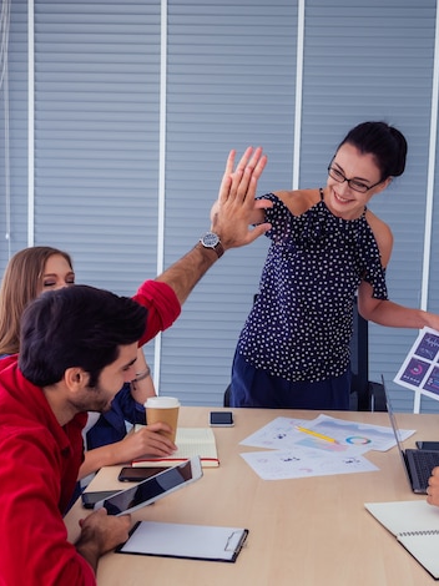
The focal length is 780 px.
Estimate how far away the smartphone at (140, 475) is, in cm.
174.1
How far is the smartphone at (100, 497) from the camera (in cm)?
159.6
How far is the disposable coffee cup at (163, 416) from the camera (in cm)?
184.3
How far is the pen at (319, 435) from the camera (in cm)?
205.1
